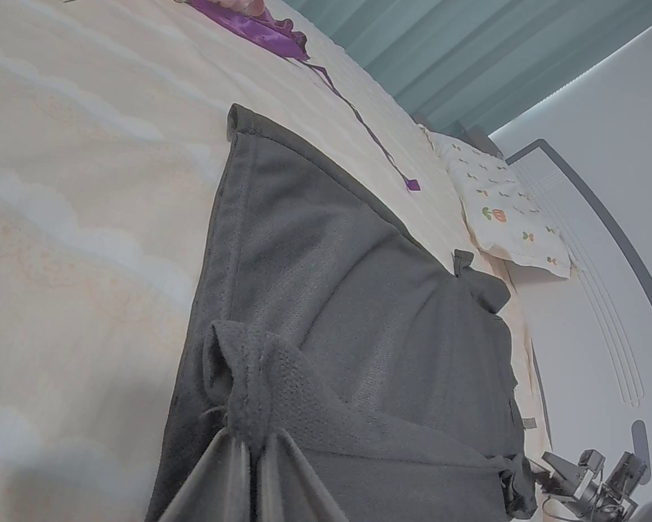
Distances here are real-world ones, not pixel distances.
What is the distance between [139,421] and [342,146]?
0.337m

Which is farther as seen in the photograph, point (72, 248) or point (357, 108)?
point (357, 108)

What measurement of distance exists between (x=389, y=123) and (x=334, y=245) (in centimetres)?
61.4

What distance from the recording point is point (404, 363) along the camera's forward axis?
21.5 cm

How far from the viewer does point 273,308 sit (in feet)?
0.455

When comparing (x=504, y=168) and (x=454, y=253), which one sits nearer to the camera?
(x=454, y=253)

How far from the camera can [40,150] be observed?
0.082 metres

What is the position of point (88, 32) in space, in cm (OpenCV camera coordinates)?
(-15.8, -17.4, 13.3)

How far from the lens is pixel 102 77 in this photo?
0.413 ft

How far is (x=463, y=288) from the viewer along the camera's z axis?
1.412 feet

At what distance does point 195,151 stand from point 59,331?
12.3cm

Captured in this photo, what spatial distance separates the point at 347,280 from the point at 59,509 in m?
0.193

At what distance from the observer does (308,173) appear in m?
0.221

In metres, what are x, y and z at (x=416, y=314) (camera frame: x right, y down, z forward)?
(0.083, 0.047, 0.265)

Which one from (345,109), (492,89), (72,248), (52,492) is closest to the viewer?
(52,492)

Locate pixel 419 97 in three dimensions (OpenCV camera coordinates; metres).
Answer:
(0.527, -0.859, 1.468)

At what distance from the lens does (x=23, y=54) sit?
0.088 metres

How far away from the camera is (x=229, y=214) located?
146mm

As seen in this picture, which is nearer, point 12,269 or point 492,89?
point 12,269

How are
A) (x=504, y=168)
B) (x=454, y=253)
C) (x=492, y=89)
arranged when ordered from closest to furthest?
(x=454, y=253) → (x=504, y=168) → (x=492, y=89)

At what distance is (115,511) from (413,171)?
0.638 metres

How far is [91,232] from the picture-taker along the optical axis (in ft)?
0.292

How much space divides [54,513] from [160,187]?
13.9 cm
